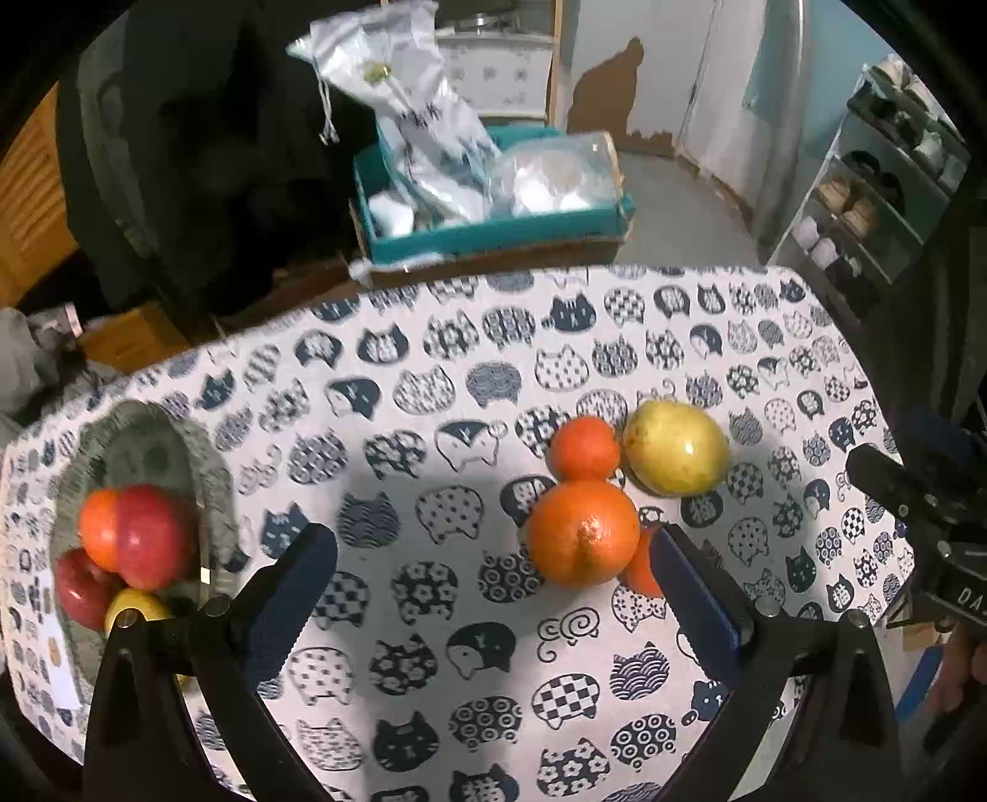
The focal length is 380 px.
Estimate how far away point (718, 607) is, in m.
0.065
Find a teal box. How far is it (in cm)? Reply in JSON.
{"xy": [494, 238], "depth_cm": 40.5}
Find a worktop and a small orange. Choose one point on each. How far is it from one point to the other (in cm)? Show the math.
Worktop: pixel (432, 383), depth: about 26.6 cm
Small orange: pixel (583, 448), depth: about 21.9 cm
Gap in the image plane: about 10.5 cm
Depth gap = 26.6 - 21.9 = 4.7 cm
Distance = sqrt(gap in the image plane^2 + depth gap^2) = sqrt(10.5^2 + 4.7^2) = 11.5 cm
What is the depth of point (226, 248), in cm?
39.5
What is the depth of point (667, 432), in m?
0.208
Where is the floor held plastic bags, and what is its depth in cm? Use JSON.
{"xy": [420, 118], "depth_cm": 32.4}
